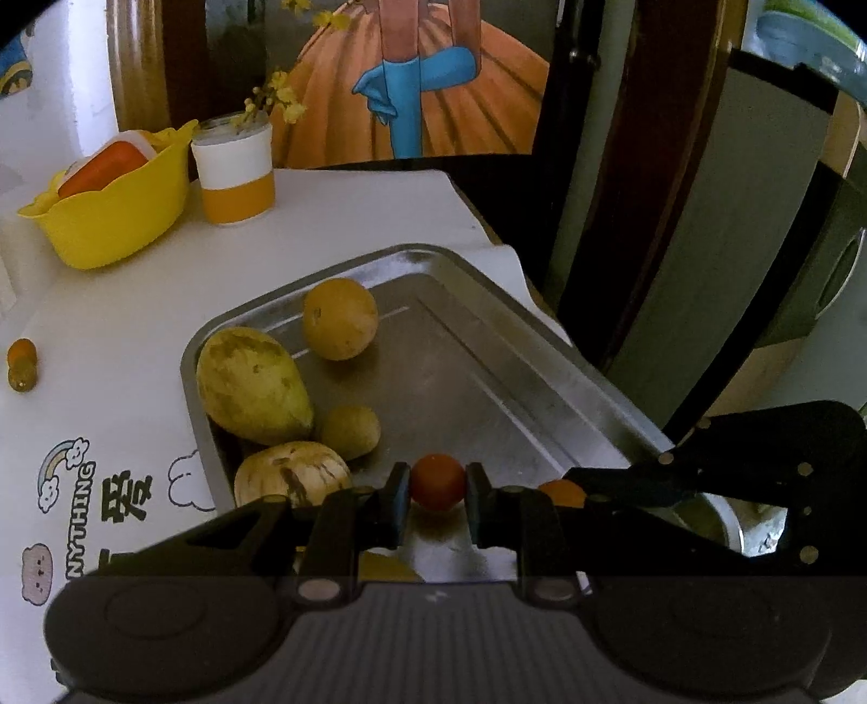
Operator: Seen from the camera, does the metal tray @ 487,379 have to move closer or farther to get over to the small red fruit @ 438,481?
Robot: closer
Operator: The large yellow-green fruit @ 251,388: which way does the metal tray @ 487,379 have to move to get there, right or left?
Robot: left
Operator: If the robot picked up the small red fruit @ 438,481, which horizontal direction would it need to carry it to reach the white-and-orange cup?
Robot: left
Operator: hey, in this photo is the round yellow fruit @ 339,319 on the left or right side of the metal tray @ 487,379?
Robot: left
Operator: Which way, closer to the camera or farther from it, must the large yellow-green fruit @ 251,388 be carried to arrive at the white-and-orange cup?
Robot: farther
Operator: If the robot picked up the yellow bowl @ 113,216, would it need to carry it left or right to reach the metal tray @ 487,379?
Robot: right
